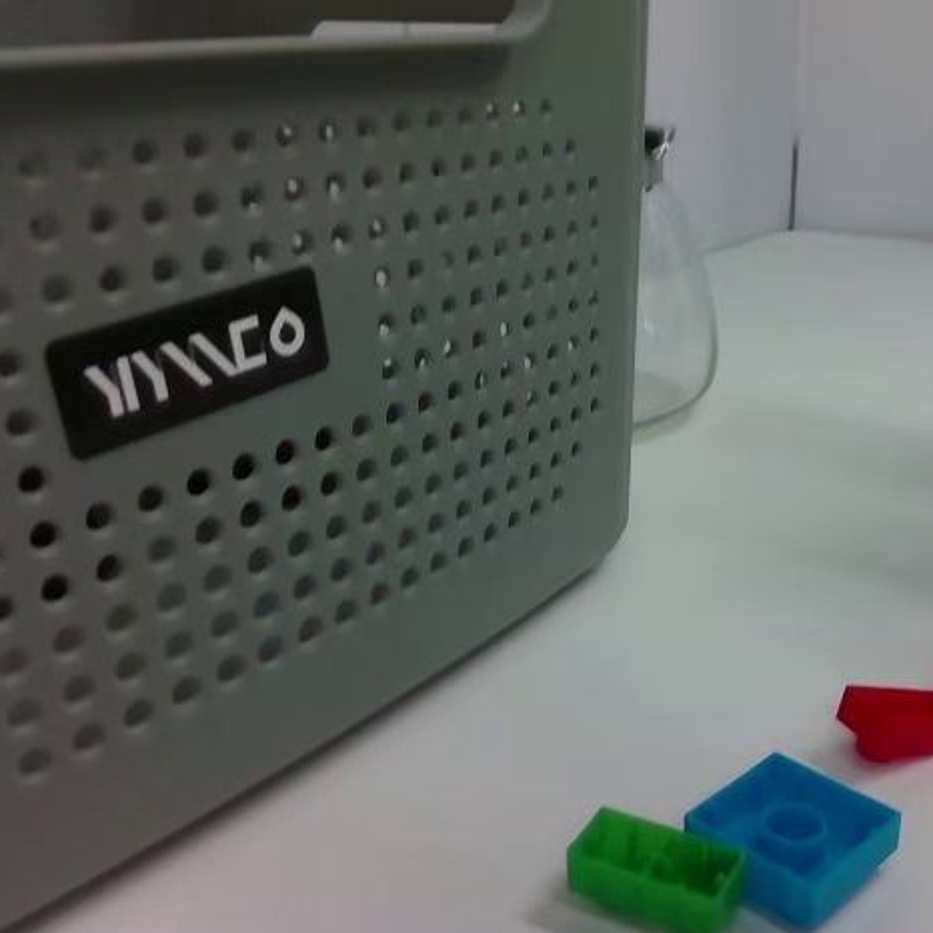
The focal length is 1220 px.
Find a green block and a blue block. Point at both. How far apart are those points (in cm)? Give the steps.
Green block: at (655, 871), depth ≈ 23.8 cm
Blue block: at (795, 833), depth ≈ 24.8 cm
Gap in the image plane ≈ 2.9 cm
Depth gap = 24.8 − 23.8 = 1.0 cm
Total distance = √(gap in the image plane² + depth gap²) = √(2.9² + 1.0²) = 3.1 cm
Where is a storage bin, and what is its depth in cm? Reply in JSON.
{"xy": [293, 503], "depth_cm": 25.4}
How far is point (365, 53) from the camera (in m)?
0.242
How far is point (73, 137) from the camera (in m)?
0.199
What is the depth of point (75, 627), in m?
0.219
